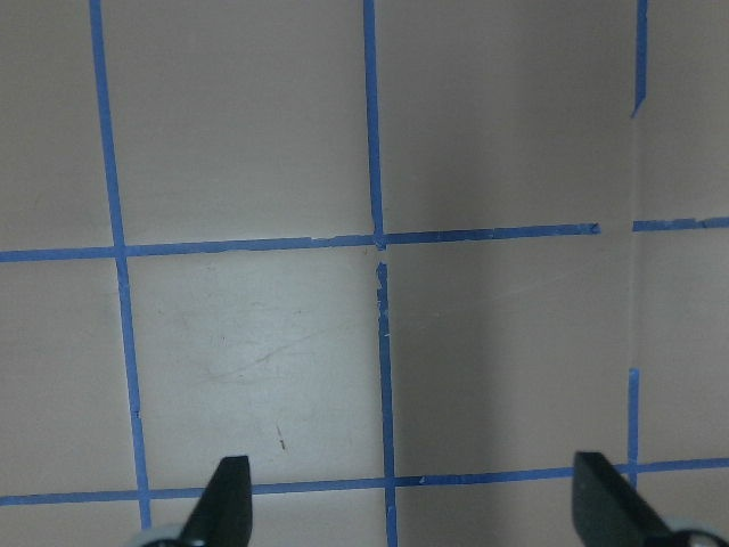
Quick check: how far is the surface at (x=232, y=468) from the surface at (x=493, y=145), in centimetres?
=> 40.9 centimeters.
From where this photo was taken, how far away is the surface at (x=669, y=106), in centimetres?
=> 47.7 centimeters.
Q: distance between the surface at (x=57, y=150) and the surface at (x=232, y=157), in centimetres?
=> 15.6 centimeters.
